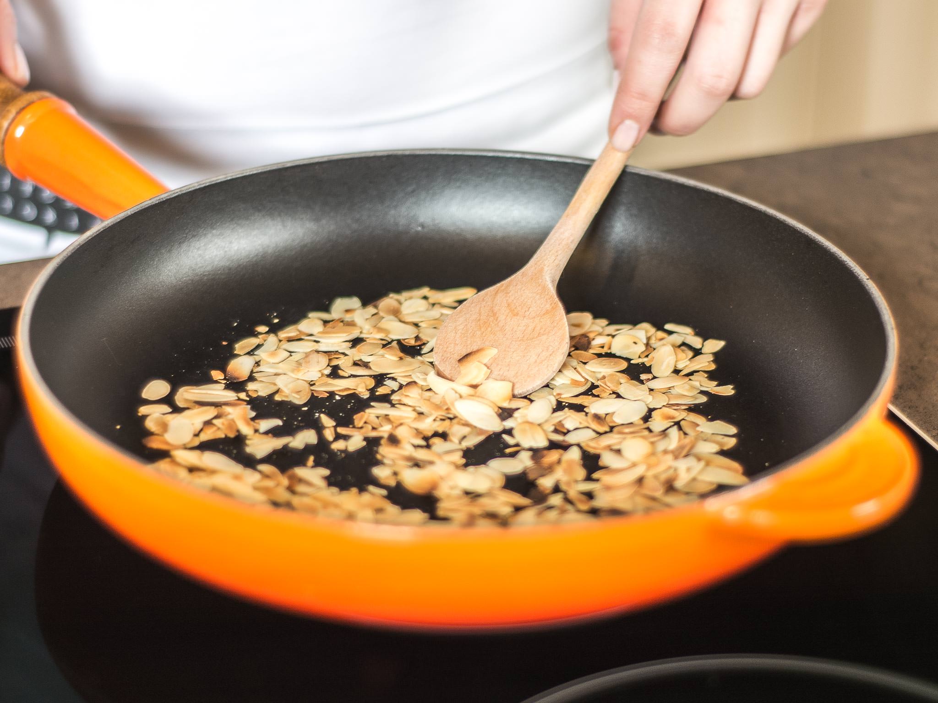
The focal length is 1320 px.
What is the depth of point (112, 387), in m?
0.43
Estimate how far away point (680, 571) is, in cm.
33.4
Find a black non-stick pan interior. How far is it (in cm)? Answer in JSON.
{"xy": [460, 244], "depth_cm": 51.7}
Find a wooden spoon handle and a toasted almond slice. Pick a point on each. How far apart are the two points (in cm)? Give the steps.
Wooden spoon handle: pixel (579, 215), depth ≈ 47.8 cm
Toasted almond slice: pixel (208, 395), depth ≈ 43.7 cm
Gap across the image ≈ 14.1 cm
Depth gap = 47.8 − 43.7 = 4.1 cm
Distance = √(gap across the image² + depth gap²) = √(14.1² + 4.1²) = 14.7 cm
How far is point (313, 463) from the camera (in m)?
0.41
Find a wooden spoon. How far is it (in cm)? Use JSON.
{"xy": [529, 298], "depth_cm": 46.5}
